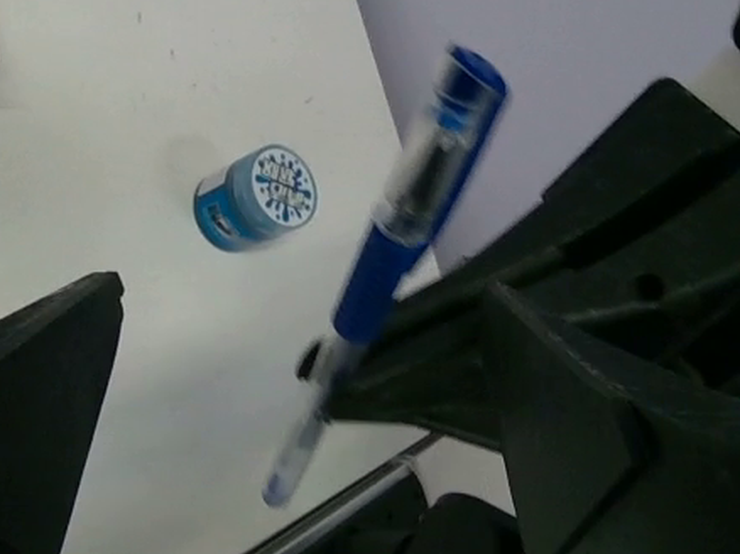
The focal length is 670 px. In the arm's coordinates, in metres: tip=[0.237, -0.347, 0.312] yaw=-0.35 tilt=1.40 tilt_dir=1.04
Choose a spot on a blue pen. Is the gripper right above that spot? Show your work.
Blue pen: at (445, 146)
Where the gripper would land: (295, 294)
Gap right in the image: about -0.015 m, after correcting for the viewing angle (in raw pixels, the point is right of the landing spot)
Gap up in the image: about 0.010 m
Image right, in the arm's axes = (cos(yaw), sin(yaw)) = (cos(-0.35), sin(-0.35)) = (0.939, -0.343)
Image up, in the arm's axes = (-sin(yaw), cos(yaw)) = (0.343, 0.939)
Move = gap right * image right + gap up * image up = -0.015 * (0.939, -0.343) + 0.010 * (0.343, 0.939) = (-0.011, 0.015) m
New position = tip + move = (0.237, -0.347) + (-0.011, 0.015) = (0.226, -0.332) m
Length of the move = sqrt((-0.011)^2 + 0.015^2) = 0.019 m
Lined up (within 0.02 m)? 0.019 < 0.02, so yes
